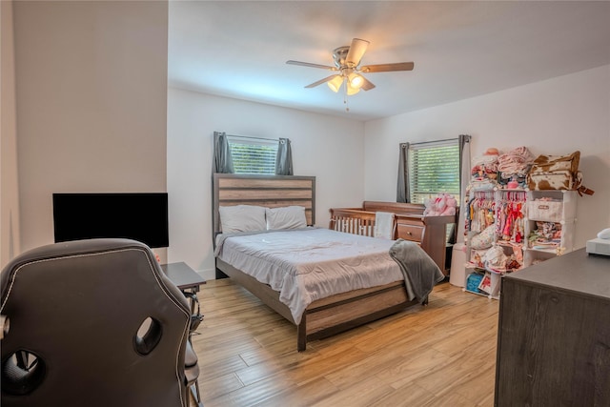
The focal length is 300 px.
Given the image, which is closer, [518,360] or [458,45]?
[518,360]

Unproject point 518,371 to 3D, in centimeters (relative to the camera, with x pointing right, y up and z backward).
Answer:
(80, -63, -111)

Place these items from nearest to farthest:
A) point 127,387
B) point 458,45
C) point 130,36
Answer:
point 127,387
point 130,36
point 458,45

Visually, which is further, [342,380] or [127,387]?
[342,380]

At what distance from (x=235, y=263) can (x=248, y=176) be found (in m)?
1.48

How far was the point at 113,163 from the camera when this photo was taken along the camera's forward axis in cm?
197

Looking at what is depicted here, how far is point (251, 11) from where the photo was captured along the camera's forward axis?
7.09 feet

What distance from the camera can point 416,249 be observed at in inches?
127

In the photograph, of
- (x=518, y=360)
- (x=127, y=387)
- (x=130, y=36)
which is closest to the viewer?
(x=127, y=387)

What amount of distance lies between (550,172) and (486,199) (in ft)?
2.64

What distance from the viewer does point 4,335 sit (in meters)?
0.72

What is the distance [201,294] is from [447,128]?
4.19 m

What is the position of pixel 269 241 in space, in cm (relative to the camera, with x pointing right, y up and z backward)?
(-43, -45, -355)

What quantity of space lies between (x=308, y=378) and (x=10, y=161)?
2203 millimetres

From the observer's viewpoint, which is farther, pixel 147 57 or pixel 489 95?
pixel 489 95

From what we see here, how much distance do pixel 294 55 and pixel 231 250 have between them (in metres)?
2.29

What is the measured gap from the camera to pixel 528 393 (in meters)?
1.10

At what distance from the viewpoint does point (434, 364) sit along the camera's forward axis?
7.26ft

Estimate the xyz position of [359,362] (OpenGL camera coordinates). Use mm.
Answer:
(411, -1194, -2234)

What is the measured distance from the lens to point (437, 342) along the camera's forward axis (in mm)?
2535

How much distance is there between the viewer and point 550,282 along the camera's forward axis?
1.07 metres

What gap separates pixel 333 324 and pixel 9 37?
2.83m

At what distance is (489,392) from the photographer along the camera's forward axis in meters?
1.91
